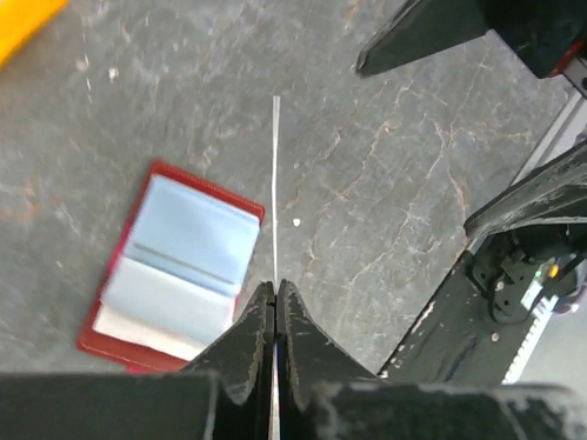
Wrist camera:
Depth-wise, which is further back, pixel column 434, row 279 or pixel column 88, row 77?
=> pixel column 434, row 279
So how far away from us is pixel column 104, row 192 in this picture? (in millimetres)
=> roughly 358 millimetres
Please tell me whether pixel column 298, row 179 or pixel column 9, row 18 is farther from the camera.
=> pixel column 298, row 179
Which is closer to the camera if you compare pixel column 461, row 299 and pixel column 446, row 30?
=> pixel column 446, row 30
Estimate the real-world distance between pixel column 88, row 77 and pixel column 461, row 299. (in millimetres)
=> roughly 411 millimetres
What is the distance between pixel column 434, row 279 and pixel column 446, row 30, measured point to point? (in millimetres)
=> roughly 311 millimetres
